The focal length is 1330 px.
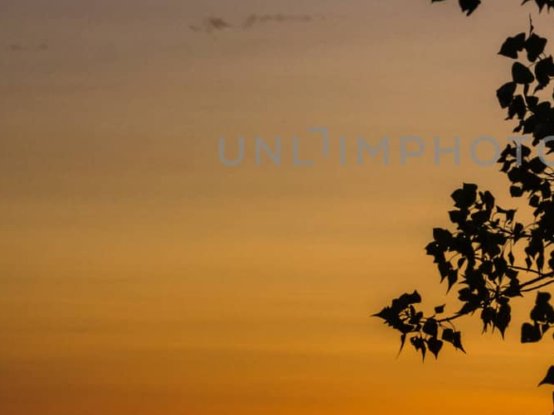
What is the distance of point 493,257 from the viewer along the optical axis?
33.9 ft

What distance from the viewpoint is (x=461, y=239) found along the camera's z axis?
10.4 meters

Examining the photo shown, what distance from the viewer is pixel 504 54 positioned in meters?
9.99

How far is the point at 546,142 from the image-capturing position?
33.3 feet

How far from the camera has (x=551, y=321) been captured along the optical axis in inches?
384

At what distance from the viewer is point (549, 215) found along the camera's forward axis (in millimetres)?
10047

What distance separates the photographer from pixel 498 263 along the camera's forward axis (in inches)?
407

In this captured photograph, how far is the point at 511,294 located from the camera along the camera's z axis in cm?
1030

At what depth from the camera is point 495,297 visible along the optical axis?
1037 cm
